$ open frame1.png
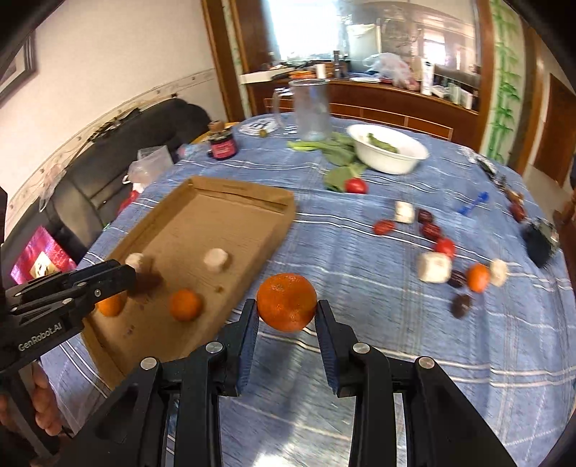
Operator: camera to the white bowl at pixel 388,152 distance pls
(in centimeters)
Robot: 29.4 cm
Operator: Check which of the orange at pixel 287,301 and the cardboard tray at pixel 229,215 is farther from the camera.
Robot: the cardboard tray
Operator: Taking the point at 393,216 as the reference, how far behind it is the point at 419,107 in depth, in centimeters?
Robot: 34.6 cm
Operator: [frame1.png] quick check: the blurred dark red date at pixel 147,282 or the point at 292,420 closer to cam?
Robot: the point at 292,420
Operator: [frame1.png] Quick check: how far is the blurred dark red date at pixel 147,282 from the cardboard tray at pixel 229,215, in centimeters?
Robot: 15.2 cm
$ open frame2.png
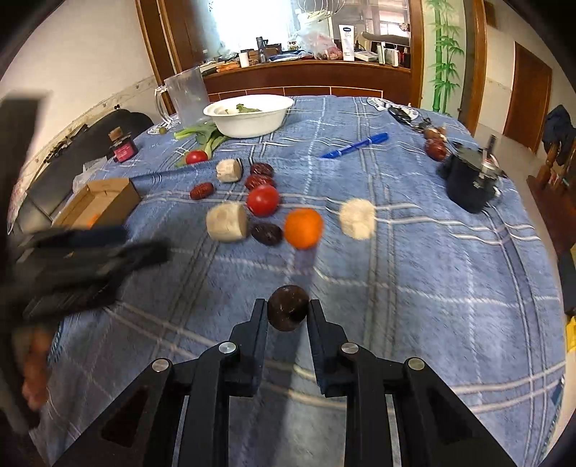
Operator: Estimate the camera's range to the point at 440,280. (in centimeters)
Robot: 13.9 cm
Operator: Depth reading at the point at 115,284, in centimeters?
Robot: 7.7 cm
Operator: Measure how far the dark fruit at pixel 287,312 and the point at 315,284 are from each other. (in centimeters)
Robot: 4.8 cm
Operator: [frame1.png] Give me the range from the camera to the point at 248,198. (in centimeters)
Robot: 31.8 cm
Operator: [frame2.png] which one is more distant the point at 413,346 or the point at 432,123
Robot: the point at 432,123
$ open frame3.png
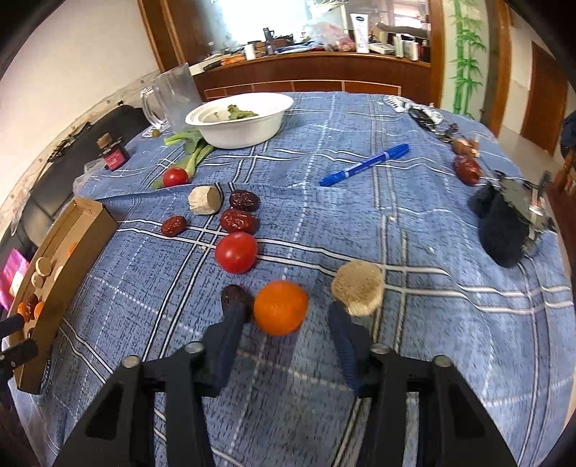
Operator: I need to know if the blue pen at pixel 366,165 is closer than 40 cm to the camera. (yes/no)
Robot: yes
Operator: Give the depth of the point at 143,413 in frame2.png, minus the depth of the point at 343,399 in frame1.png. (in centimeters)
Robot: -10.9 cm
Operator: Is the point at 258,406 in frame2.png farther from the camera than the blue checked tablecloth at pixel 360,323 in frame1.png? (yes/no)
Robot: no
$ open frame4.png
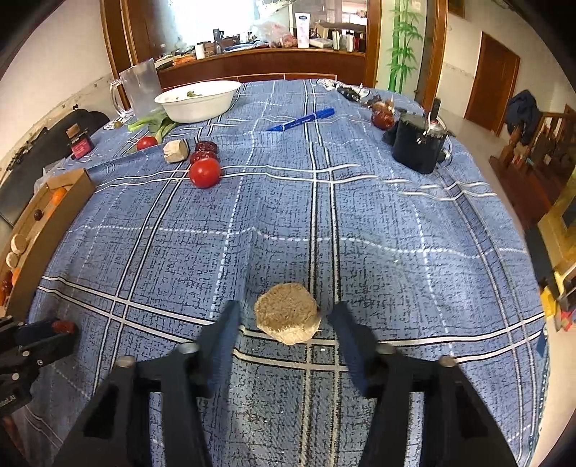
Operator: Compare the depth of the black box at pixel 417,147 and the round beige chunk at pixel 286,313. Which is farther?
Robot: the black box
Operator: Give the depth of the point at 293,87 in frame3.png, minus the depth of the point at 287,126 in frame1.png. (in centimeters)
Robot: 15.2 cm
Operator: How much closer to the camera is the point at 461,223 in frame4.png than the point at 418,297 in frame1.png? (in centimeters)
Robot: 4.1 cm
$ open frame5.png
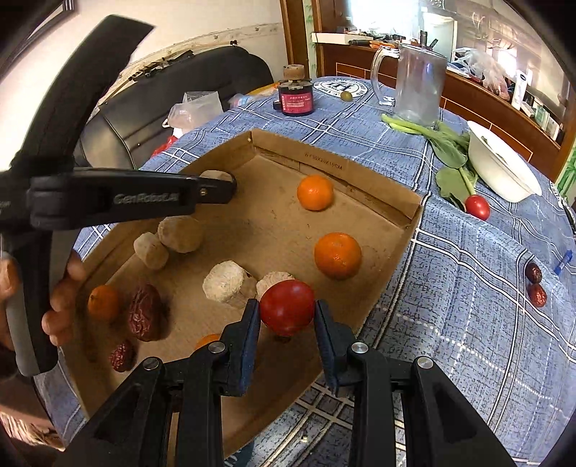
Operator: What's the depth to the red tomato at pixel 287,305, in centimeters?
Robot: 10.7 cm
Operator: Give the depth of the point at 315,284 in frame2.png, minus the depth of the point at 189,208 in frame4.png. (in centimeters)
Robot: -2.9 cm
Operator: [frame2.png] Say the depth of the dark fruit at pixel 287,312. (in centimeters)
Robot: 11.3 cm
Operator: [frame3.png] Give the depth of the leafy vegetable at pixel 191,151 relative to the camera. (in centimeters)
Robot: 30.6 cm
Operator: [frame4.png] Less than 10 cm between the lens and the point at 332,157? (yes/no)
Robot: no
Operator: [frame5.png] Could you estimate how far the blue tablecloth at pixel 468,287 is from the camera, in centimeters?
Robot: 13.8 cm
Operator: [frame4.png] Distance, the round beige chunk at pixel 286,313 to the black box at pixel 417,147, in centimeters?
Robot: 20.8 cm
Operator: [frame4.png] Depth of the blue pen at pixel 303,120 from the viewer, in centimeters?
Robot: 27.5 cm
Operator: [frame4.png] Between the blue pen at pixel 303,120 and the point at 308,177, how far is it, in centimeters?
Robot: 13.9 cm
